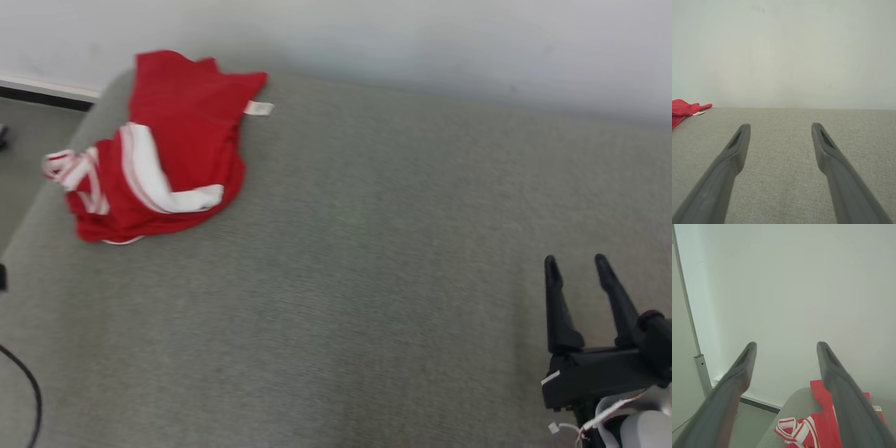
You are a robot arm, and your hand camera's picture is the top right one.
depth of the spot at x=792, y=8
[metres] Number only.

0.443

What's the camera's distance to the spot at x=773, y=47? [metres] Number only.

0.510

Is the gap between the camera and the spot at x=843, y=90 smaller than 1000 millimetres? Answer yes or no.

yes

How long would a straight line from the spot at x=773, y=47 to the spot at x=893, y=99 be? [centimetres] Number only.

40.5

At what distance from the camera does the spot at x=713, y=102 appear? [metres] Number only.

0.723

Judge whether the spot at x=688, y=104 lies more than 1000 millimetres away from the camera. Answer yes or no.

no

